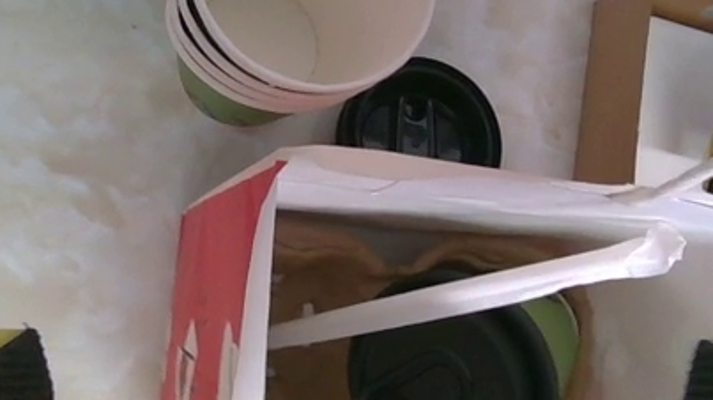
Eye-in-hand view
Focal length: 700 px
Identify the one nearer the gripper fingertips: the brown pulp carrier near (319,294) or the takeout coffee near (466,395). Answer in a sentence.
=> It's the takeout coffee.
Along the approach direction, how far must the gripper still advance to reach the loose black lid near (420,112)? Tell me briefly.
=> Looks like 280 millimetres.
Which side would I find the loose black lid near (420,112) on relative to my fingers, left or right? Tell me briefly.
=> From what I can see, right.
